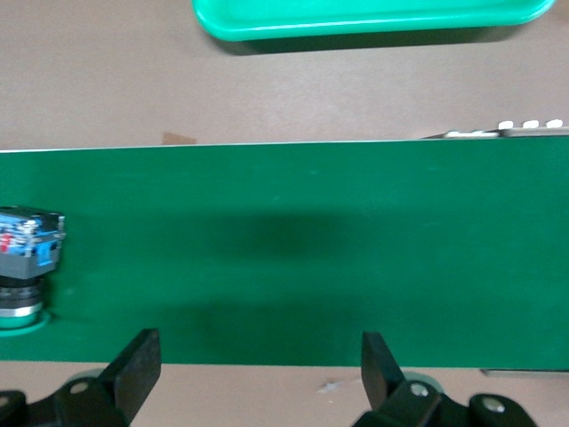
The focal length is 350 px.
Straight-line range from the fingertips to the green tray seen at <229, 20>: 22.9 cm.
